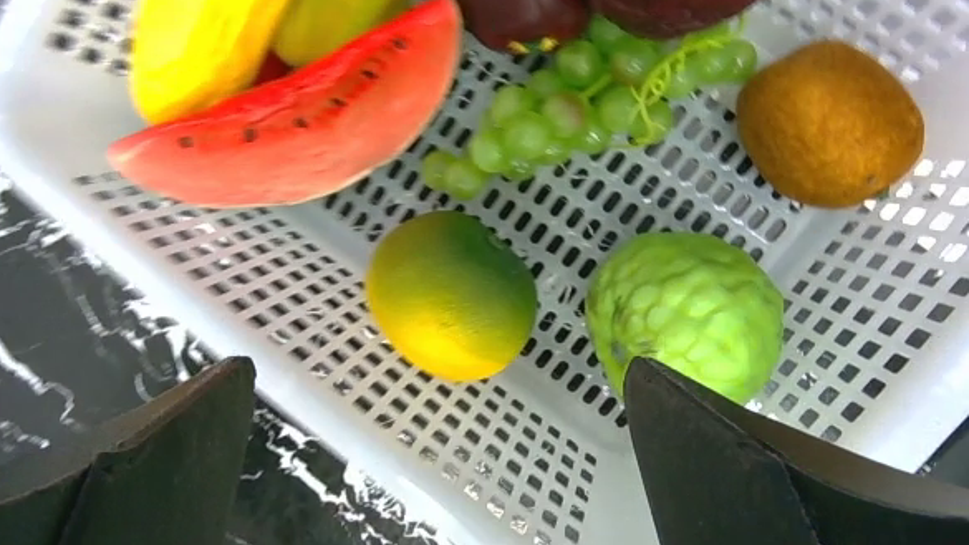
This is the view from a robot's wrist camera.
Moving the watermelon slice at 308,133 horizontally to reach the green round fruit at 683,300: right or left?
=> Right.
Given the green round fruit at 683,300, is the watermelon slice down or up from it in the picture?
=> Up.
